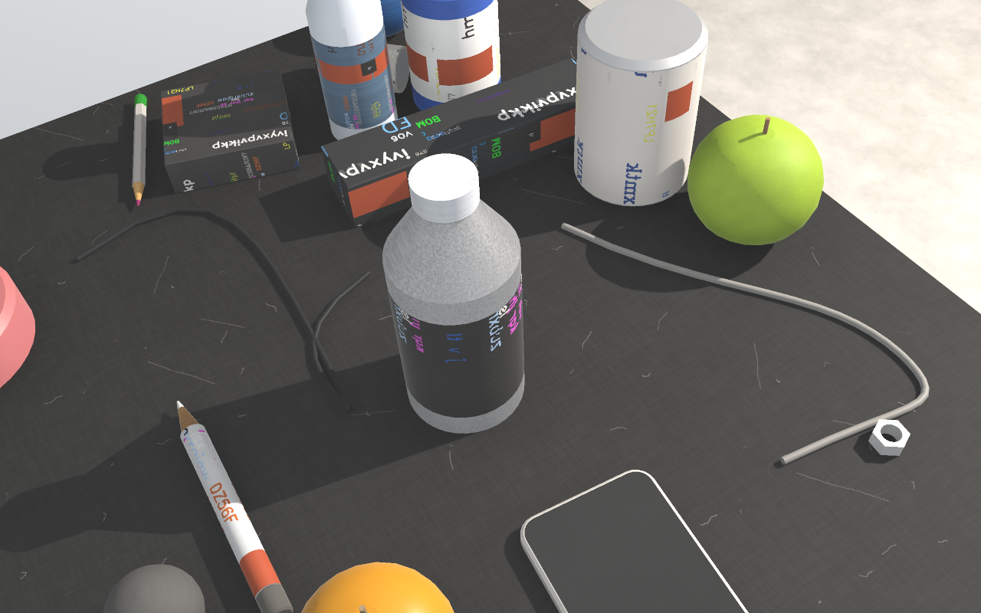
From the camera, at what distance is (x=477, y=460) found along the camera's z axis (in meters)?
0.492

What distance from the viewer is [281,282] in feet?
1.881

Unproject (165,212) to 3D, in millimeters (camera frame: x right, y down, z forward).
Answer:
(-210, -61, 618)

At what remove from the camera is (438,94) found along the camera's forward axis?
2.152 feet

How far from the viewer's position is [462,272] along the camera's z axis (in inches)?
16.49

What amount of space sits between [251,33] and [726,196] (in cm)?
67.3

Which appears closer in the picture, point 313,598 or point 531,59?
point 313,598

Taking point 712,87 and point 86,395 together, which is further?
point 712,87

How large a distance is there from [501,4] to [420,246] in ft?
1.333

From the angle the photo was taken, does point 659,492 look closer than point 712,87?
Yes

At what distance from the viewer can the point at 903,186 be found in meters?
1.493

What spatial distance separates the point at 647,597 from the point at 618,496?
0.170 ft

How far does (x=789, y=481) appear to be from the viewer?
1.561 ft

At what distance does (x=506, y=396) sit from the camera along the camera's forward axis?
0.493 m

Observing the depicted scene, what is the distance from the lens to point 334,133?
66.1 cm

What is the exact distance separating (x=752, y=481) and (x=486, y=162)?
266 mm

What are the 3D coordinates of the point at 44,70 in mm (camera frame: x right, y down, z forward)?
(-437, -232, 938)

